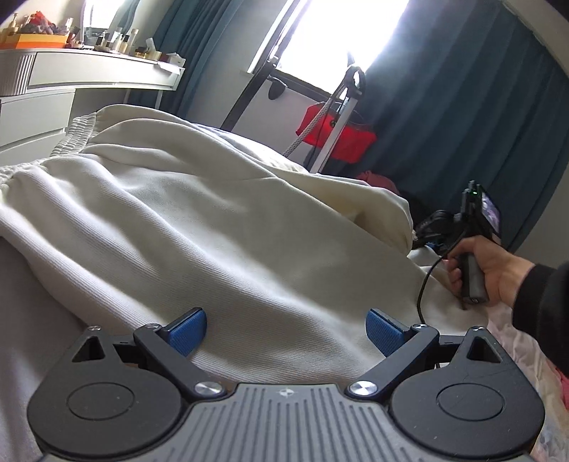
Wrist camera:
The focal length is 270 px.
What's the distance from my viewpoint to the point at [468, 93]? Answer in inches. 46 inches
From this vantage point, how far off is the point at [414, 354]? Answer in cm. 7 centimeters
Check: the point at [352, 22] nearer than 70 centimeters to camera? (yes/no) No
